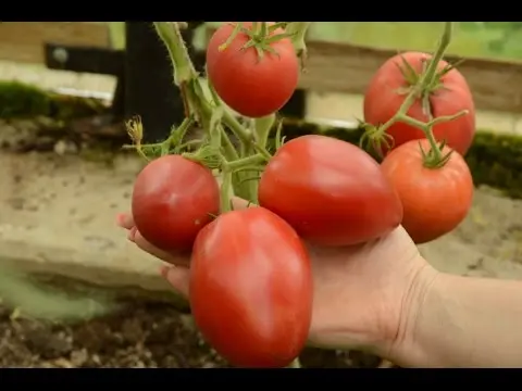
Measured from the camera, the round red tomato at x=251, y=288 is 0.74 metres away.
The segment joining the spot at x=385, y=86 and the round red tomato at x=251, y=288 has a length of 0.28 metres.
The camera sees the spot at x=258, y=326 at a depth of 0.73 metres.
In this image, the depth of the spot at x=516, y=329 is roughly 0.81 metres.
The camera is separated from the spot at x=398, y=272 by 0.89 metres.
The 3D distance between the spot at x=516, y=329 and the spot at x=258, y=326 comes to 0.18 metres.
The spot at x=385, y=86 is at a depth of 0.96 metres.
